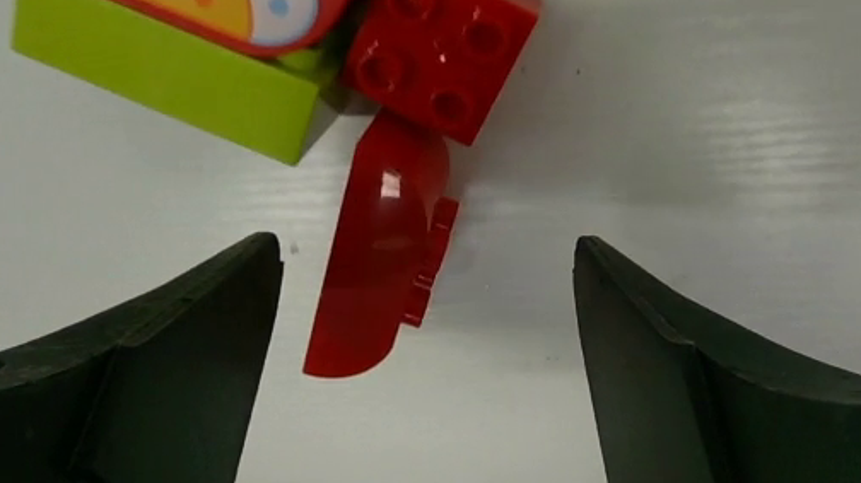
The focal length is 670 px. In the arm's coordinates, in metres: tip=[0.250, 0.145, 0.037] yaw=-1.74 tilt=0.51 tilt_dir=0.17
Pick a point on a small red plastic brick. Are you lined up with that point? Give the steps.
Small red plastic brick: pixel (441, 40)
Going straight down, the gripper lands at: (424, 250)
Gap right in the picture ≈ 0.003 m
Gap up in the picture ≈ 0.046 m
Picture right, in the arm's axes = (cos(yaw), sin(yaw)) = (cos(-1.74), sin(-1.74)) = (-0.168, -0.986)
Picture up, in the arm's axes = (-sin(yaw), cos(yaw)) = (0.986, -0.168)
Move = gap right * picture right + gap up * picture up = 0.003 * (-0.168, -0.986) + 0.046 * (0.986, -0.168) = (0.045, -0.011) m
Target = tip + move = (0.250, 0.145) + (0.045, -0.011) = (0.295, 0.134) m
Distance to move = sqrt(0.045^2 + (-0.011)^2) = 0.046 m
Lined up (within 0.02 m)? 0.046 >= 0.02, so no
